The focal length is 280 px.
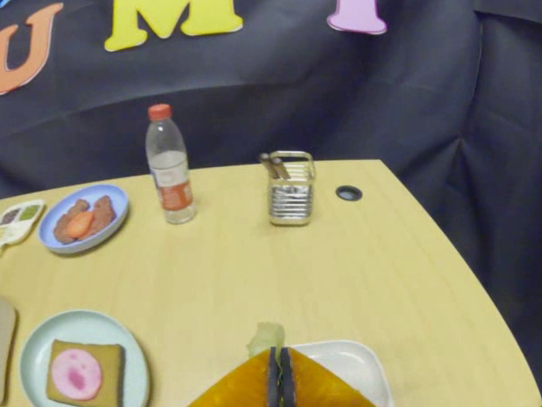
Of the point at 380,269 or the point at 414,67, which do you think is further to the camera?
the point at 414,67

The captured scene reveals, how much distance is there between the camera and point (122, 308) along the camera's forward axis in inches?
12.51

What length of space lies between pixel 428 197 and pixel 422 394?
84.1 centimetres

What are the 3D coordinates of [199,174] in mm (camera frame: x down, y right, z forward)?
(-77, -161, 628)

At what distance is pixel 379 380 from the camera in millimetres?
219

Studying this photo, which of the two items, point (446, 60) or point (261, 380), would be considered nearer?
point (261, 380)

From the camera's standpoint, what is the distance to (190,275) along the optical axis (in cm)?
37.8

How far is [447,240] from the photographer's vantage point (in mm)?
443

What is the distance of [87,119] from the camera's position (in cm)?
62.6

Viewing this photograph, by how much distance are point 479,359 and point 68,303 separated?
0.583m

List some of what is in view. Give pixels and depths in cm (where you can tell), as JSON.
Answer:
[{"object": "bread", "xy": [87, 376], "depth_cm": 19.4}, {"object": "white tray", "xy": [361, 369], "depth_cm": 23.9}, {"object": "greens", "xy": [266, 337]}]

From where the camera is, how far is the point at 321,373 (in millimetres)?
103

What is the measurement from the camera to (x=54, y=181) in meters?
0.686

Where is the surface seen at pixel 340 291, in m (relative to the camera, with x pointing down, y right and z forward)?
(0.134, 0.093, 0.354)

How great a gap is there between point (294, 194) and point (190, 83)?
0.453 meters

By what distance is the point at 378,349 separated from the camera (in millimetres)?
268

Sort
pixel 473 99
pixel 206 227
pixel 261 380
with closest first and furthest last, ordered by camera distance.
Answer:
pixel 261 380 → pixel 206 227 → pixel 473 99

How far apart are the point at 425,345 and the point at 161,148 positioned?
0.477m
